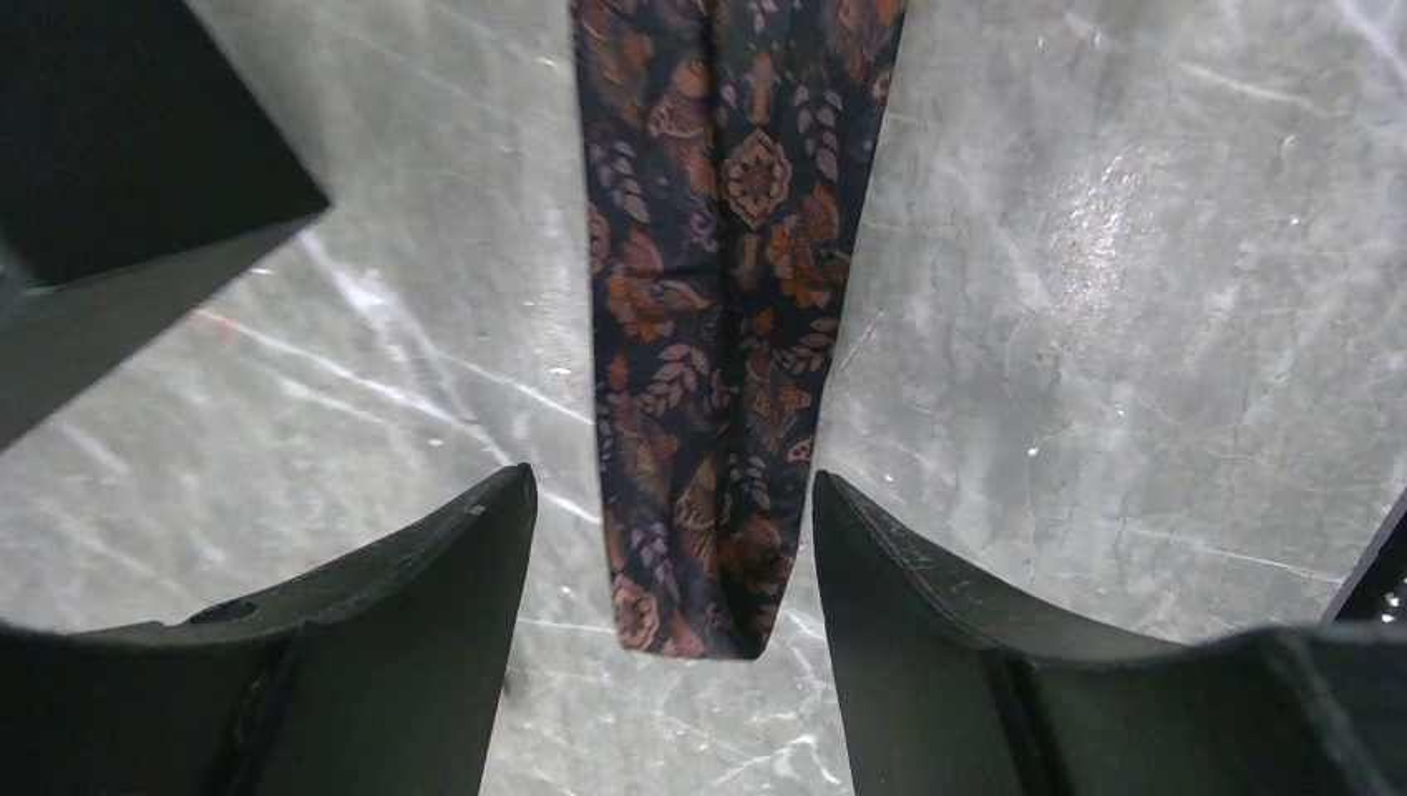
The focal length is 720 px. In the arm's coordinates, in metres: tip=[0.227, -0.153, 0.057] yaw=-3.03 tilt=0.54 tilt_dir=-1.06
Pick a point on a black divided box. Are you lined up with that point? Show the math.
Black divided box: pixel (158, 189)
Going straight down, the gripper lands at: (704, 429)
Error right in the image ≈ -0.108 m
Error up in the image ≈ 0.057 m
Image right, in the arm's axes = (cos(yaw), sin(yaw)) = (cos(-3.03), sin(-3.03)) = (-0.994, -0.111)
Image up, in the arm's axes = (-sin(yaw), cos(yaw)) = (0.111, -0.994)
Move = error right × image right + error up × image up = -0.108 × (-0.994, -0.111) + 0.057 × (0.111, -0.994) = (0.114, -0.045) m
New position = tip + move = (0.227, -0.153) + (0.114, -0.045) = (0.341, -0.198) m
Distance to move = √(0.114² + (-0.045)²) = 0.123 m
Lined up (within 0.02 m)? 0.123 ≥ 0.02, so no
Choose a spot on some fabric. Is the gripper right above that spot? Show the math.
Fabric: pixel (730, 87)
Going straight down, the gripper lands at: (704, 429)
Error right in the image ≈ 0.004 m
Error up in the image ≈ 0.077 m
Image right, in the arm's axes = (cos(yaw), sin(yaw)) = (cos(-3.03), sin(-3.03)) = (-0.994, -0.111)
Image up, in the arm's axes = (-sin(yaw), cos(yaw)) = (0.111, -0.994)
Move = error right × image right + error up × image up = 0.004 × (-0.994, -0.111) + 0.077 × (0.111, -0.994) = (0.005, -0.077) m
New position = tip + move = (0.227, -0.153) + (0.005, -0.077) = (0.232, -0.230) m
Distance to move = √(0.005² + (-0.077)²) = 0.077 m
Lined up (within 0.02 m)? 0.077 ≥ 0.02, so no
